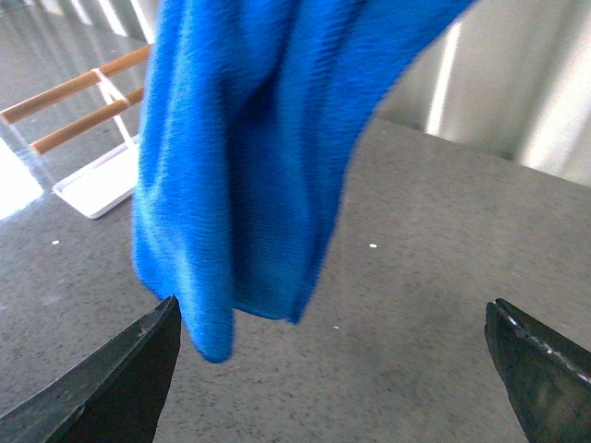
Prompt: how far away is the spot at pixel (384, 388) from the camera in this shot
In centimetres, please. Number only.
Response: 31.0

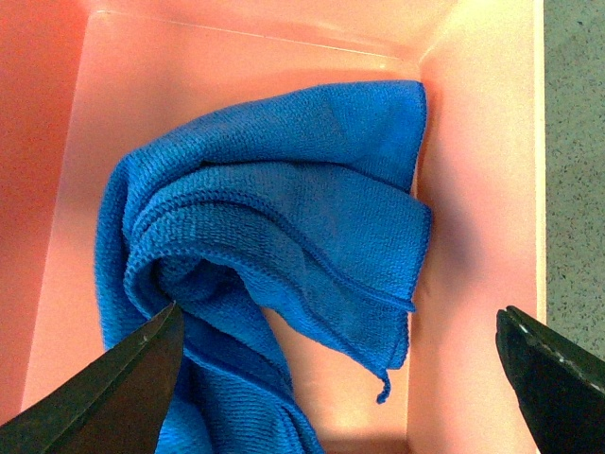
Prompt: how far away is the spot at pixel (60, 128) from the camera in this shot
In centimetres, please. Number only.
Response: 23.1

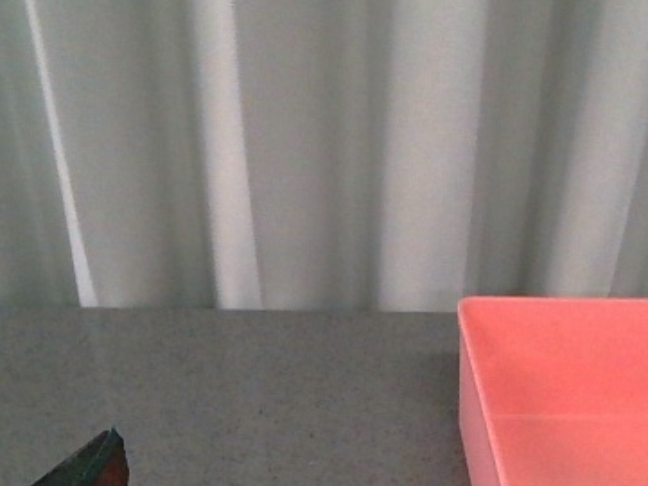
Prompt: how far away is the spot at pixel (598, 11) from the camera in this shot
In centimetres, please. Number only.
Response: 58.7

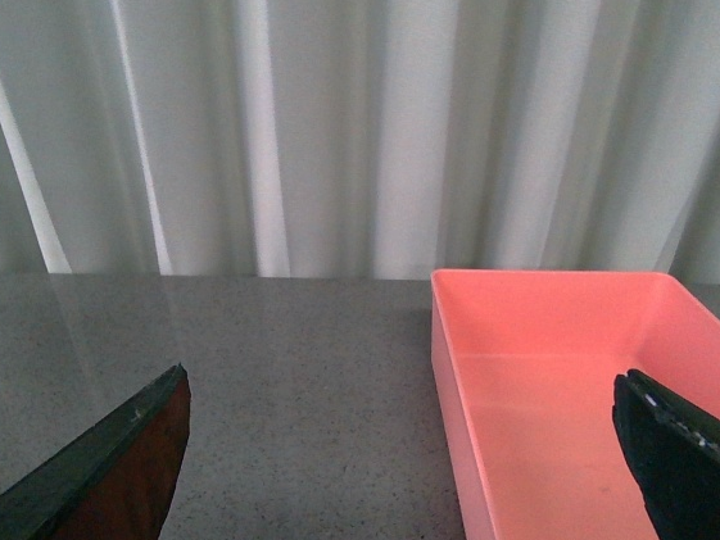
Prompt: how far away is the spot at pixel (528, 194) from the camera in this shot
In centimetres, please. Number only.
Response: 64.9

